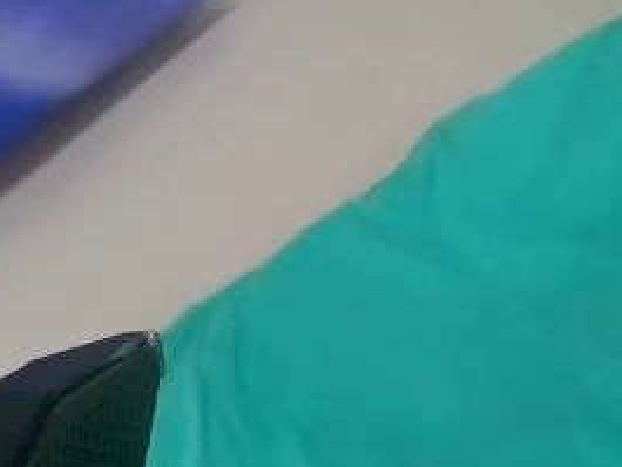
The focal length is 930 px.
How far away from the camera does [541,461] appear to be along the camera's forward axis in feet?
0.806

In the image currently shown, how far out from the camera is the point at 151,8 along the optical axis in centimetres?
49.3

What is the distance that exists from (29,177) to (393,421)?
273mm

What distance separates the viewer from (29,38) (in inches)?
18.27

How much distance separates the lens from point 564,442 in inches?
9.74

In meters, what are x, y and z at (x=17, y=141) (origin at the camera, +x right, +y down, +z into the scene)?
(-0.141, -0.044, 0.466)

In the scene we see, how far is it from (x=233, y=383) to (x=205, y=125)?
0.605ft

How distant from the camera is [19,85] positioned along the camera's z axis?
461 millimetres

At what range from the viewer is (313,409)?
0.954 ft

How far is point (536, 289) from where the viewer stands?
0.292 metres

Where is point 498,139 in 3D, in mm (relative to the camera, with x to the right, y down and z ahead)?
(69, -34, 336)

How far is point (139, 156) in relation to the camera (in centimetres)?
46.1

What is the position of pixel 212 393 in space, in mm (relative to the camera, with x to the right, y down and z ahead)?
(-32, 53, 309)

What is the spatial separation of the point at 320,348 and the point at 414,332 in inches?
1.25

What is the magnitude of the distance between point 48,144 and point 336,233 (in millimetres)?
213

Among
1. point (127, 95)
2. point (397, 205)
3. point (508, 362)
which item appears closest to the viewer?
point (508, 362)

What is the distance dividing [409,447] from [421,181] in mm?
115

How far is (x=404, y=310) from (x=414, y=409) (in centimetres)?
4.0

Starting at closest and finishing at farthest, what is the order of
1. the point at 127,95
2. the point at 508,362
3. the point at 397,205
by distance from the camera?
the point at 508,362
the point at 397,205
the point at 127,95

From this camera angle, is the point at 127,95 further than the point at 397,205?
Yes

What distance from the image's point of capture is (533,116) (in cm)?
33.4

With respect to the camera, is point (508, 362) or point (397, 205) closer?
point (508, 362)
